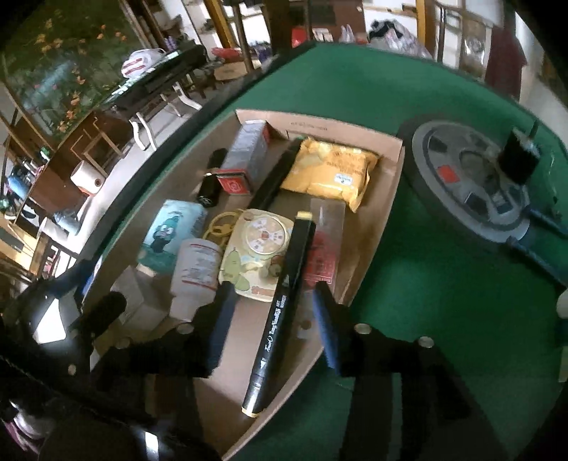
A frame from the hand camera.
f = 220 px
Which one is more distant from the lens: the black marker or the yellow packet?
the yellow packet
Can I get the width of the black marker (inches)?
0.6in
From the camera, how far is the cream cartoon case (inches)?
5.8in
